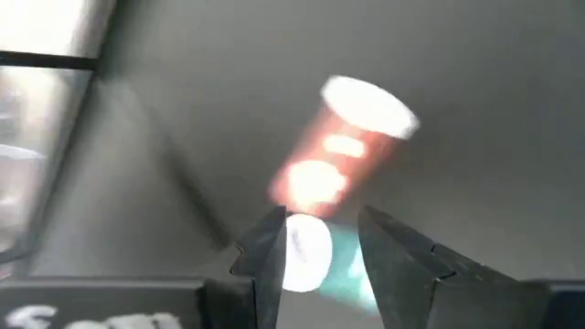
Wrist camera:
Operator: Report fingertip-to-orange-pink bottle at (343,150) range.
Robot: 39 millimetres
